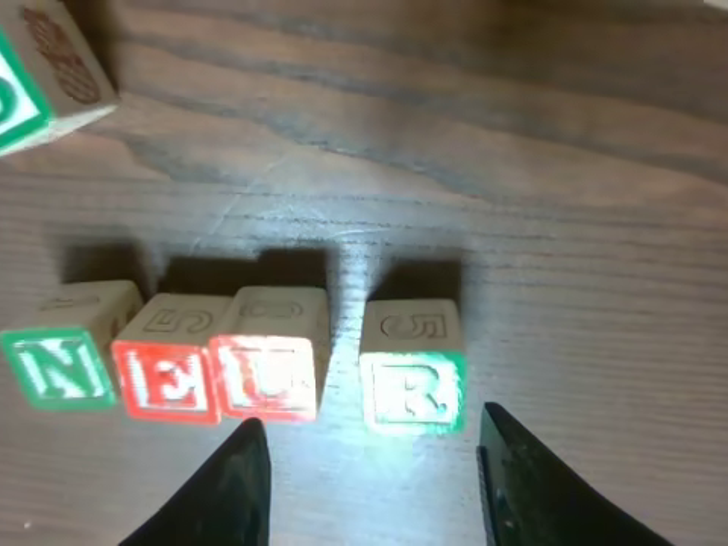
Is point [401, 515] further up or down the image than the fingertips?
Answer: down
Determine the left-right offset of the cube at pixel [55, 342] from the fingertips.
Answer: 9.0 centimeters left
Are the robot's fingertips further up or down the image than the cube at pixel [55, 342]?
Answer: down
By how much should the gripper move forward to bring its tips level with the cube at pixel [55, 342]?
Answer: 5.0 centimeters
